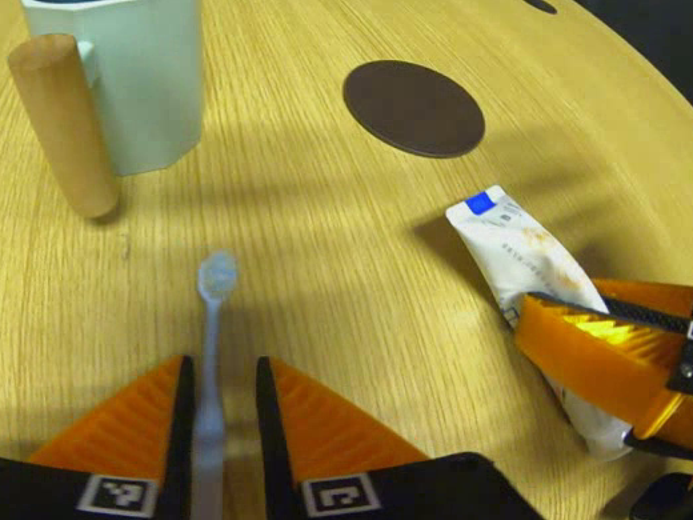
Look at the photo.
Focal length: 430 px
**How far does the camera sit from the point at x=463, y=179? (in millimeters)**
237 millimeters

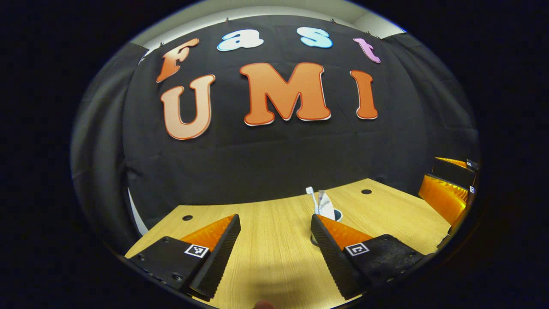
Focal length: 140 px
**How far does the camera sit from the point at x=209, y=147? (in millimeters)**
590 millimeters

